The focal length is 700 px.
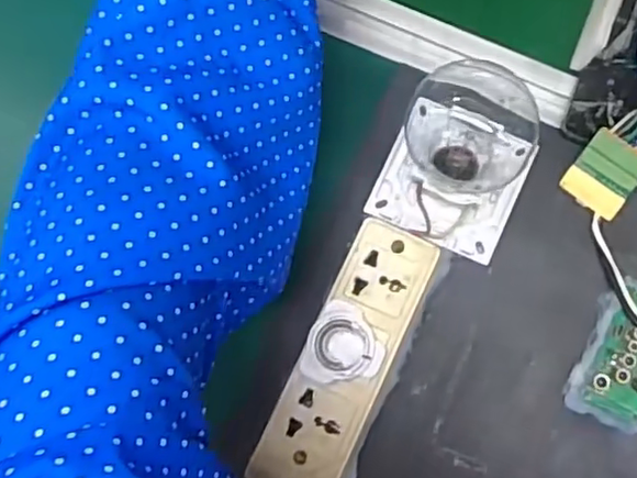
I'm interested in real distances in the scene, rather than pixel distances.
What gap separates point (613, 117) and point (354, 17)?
19.3cm

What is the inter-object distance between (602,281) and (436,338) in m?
0.113

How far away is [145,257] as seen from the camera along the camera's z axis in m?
0.302

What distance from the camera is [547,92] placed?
1.539 ft

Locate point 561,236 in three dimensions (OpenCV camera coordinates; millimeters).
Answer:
(158, -2, 440)

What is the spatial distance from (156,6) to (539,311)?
0.924 ft

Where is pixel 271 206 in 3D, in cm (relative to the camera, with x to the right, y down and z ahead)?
(-2.3, -1.7, 37.0)

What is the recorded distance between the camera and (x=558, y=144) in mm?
443

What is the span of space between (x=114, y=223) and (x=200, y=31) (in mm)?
110

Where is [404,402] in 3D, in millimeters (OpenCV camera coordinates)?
(55, 102, 439)

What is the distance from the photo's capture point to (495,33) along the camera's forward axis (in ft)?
2.229

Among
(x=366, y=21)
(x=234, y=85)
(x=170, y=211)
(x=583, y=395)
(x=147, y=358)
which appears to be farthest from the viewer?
(x=366, y=21)

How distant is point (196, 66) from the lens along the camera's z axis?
0.351 meters

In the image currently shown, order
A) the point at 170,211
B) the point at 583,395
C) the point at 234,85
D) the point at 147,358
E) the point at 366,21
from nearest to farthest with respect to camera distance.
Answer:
the point at 147,358 < the point at 170,211 < the point at 234,85 < the point at 583,395 < the point at 366,21

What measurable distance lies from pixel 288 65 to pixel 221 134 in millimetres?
60

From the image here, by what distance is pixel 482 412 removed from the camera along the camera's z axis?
0.434 m

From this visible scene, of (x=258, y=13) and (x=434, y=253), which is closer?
(x=258, y=13)

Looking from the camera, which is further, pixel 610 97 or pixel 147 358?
pixel 610 97

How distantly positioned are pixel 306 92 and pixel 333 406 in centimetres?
18.2

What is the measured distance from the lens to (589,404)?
0.418 meters

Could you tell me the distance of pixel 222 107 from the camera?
35.2 centimetres

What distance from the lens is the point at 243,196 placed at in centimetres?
34.4

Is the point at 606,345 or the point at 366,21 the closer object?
the point at 606,345
